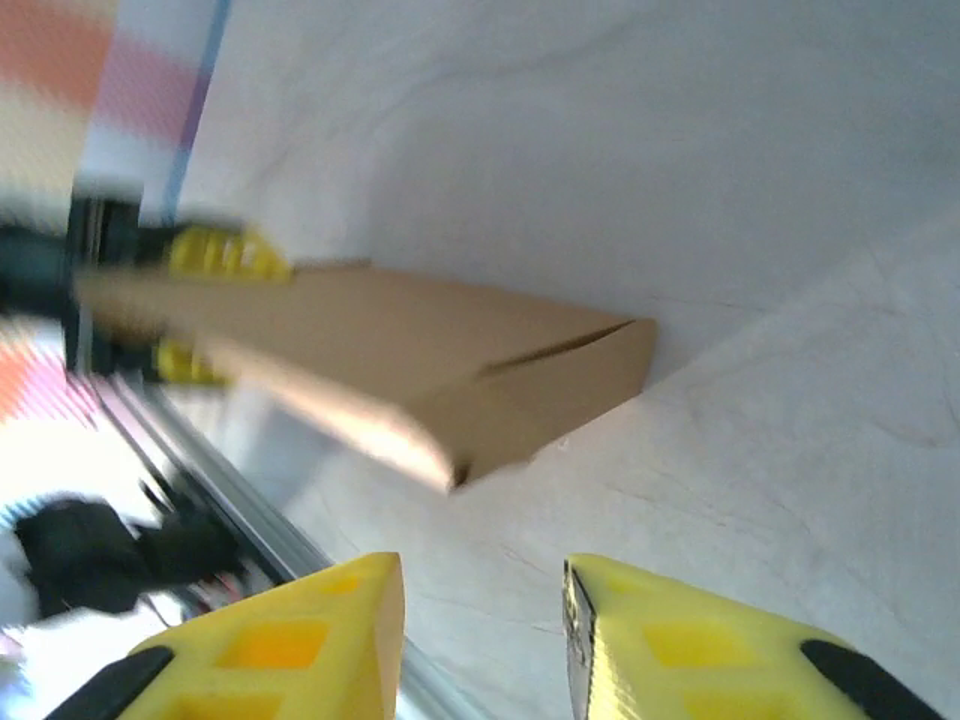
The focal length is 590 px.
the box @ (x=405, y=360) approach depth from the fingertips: 4 inches
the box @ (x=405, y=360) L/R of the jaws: left
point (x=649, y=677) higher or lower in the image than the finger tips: lower
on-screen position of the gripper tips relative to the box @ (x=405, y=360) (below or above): below
